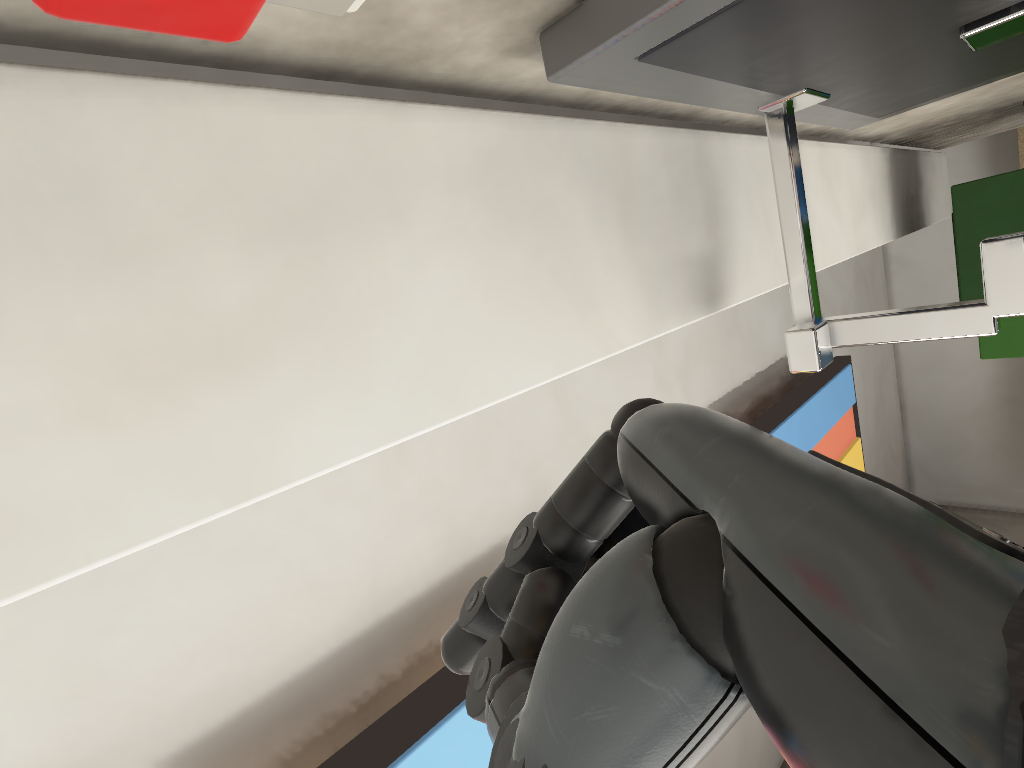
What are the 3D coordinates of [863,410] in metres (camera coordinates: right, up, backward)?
(1.872, -0.141, -2.842)

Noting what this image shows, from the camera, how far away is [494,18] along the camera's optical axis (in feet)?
1.31

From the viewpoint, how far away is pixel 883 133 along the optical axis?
4.814 feet

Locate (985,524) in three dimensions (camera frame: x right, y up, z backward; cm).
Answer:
(273.4, -81.1, -308.0)

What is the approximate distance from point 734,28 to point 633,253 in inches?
11.23

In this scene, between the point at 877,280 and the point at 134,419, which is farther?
the point at 877,280

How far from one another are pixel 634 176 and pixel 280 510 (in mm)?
683

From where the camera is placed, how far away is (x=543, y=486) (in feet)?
3.83

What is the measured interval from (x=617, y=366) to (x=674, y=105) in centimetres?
71.9

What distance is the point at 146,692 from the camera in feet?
2.20

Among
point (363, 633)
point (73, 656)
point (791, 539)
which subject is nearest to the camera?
point (791, 539)

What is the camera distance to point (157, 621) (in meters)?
0.68

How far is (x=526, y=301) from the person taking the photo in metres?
0.55

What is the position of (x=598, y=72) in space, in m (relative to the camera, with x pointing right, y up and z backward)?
(0.072, 0.259, -0.443)

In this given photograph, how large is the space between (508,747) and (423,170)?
17.84 inches

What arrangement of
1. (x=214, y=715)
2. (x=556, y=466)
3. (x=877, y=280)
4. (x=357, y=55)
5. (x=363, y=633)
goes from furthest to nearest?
1. (x=877, y=280)
2. (x=556, y=466)
3. (x=363, y=633)
4. (x=214, y=715)
5. (x=357, y=55)

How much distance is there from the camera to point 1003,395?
9.918ft

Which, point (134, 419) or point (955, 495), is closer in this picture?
point (134, 419)

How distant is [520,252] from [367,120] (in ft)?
0.61

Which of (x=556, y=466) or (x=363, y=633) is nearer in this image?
(x=363, y=633)

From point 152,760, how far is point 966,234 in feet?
6.83

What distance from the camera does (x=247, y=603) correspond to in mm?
753

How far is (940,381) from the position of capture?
320.9cm
